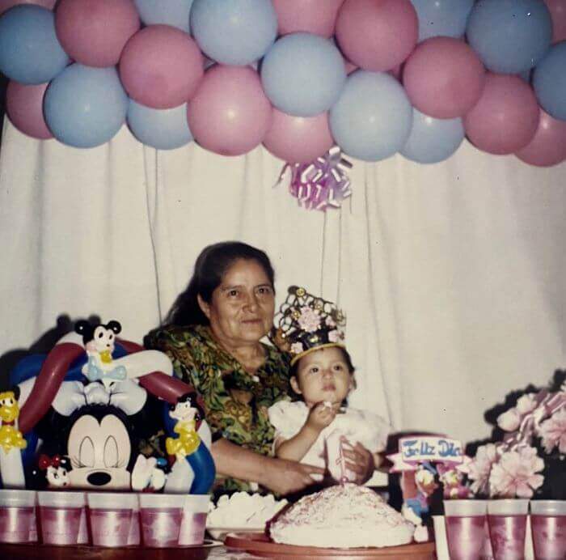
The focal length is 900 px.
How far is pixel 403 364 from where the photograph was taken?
3.18m

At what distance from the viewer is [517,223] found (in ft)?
10.4

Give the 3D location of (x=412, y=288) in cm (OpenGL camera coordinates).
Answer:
(46, -3, -320)

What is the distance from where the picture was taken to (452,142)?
2684mm

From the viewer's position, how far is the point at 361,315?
3.21m

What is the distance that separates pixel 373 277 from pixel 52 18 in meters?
1.38

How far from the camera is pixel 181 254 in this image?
10.5ft

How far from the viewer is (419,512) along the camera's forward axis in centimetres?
218

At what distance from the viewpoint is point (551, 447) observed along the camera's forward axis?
2.22 meters

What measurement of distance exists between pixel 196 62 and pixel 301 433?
1.16 meters

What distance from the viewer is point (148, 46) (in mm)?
2430

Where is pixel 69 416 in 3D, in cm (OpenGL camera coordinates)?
(-52, -33, -221)

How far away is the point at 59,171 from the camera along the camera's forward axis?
3111 mm

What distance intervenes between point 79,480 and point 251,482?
2.53 ft

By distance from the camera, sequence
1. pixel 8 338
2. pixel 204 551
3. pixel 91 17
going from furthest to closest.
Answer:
pixel 8 338 > pixel 91 17 > pixel 204 551

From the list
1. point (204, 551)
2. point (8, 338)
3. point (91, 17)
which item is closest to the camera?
point (204, 551)

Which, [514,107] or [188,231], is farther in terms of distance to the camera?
[188,231]

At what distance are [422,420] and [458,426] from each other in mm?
126

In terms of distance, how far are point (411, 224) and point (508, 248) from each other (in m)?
0.35

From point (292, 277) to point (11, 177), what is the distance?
3.36 feet

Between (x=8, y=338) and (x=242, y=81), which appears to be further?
(x=8, y=338)

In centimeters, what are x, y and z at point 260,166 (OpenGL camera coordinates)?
(-8, 41, -325)

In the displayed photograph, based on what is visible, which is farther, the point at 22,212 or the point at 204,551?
the point at 22,212
